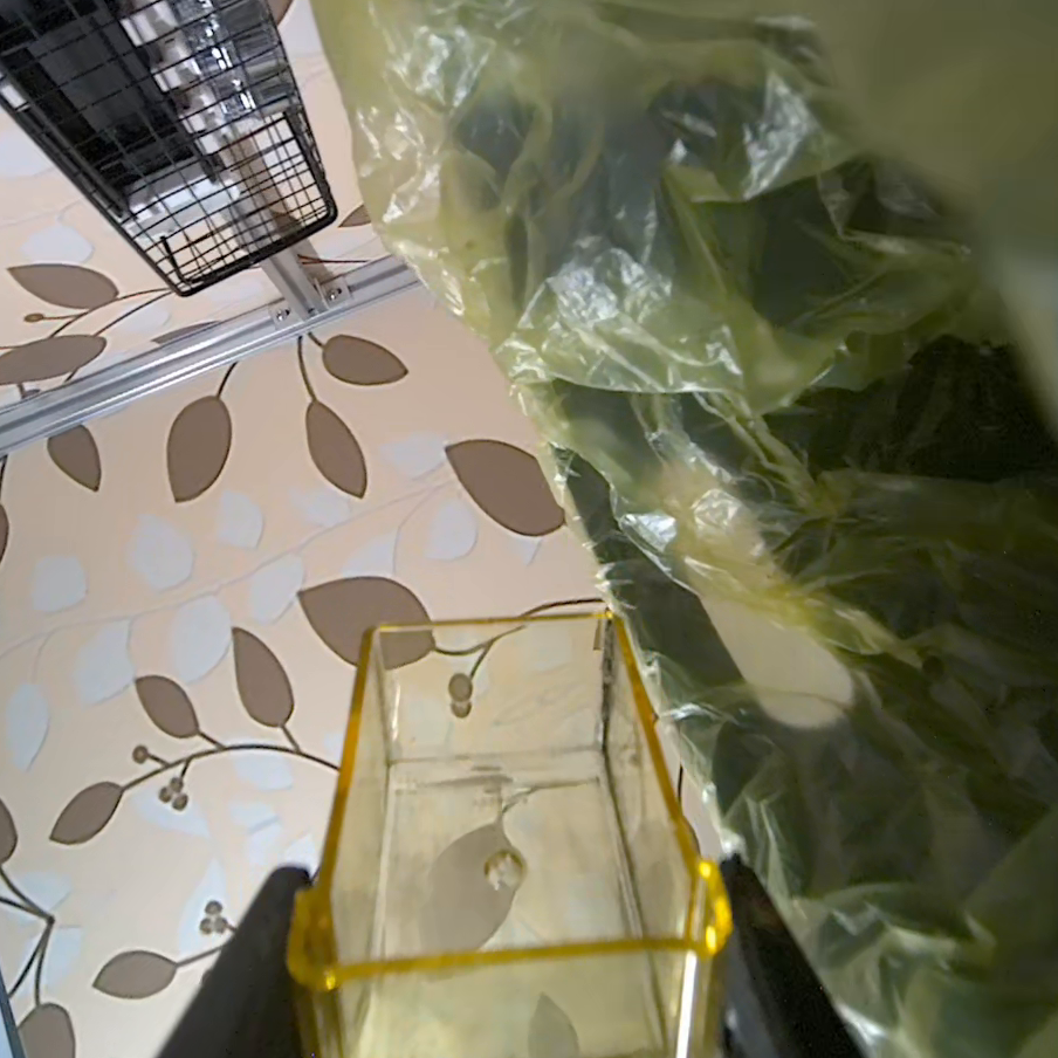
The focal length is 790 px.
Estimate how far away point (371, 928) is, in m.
0.097
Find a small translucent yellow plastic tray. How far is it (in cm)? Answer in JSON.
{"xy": [582, 1022], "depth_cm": 8.6}
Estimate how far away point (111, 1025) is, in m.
0.842
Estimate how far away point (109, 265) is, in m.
0.705
